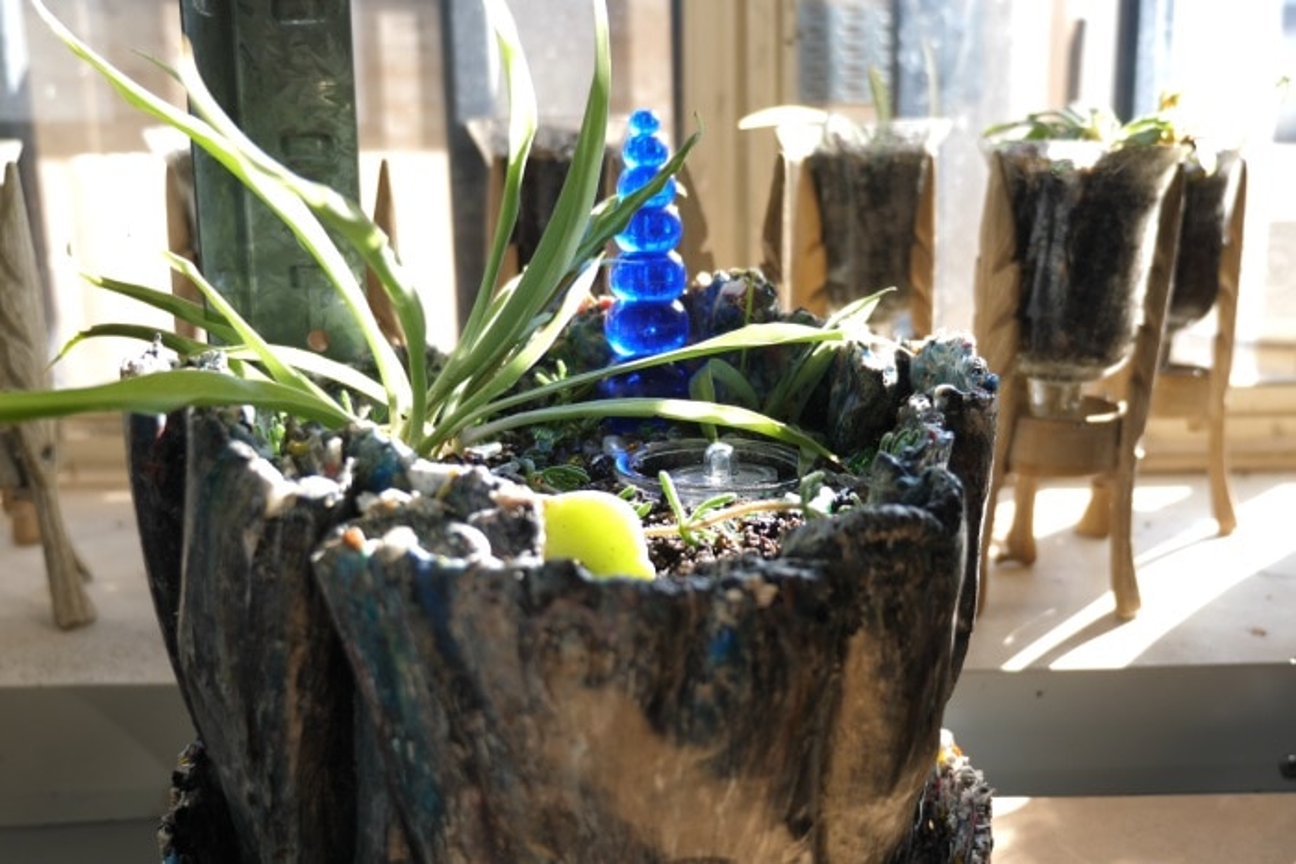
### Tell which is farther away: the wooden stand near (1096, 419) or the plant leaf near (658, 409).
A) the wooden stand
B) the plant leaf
A

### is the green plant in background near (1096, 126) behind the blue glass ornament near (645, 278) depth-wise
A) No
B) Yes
B

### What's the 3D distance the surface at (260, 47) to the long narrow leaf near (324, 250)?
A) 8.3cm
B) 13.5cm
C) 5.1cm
B

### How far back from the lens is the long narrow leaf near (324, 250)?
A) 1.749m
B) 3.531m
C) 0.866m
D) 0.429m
C

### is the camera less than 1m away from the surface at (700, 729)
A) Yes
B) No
A

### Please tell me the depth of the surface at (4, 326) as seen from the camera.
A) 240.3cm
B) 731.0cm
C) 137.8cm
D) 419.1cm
C

